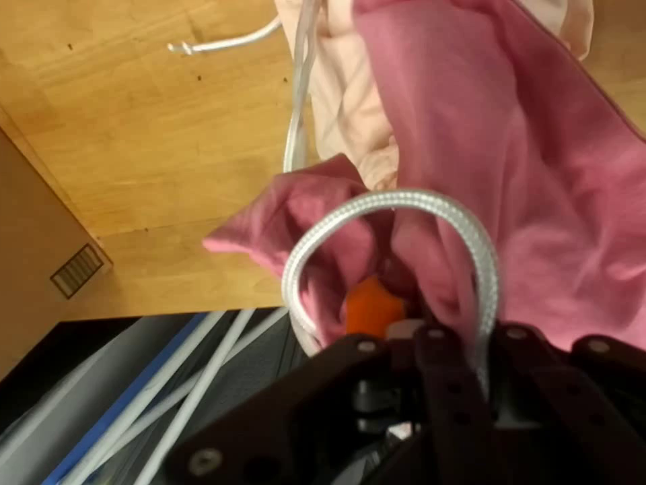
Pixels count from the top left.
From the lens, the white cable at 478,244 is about 129mm away.
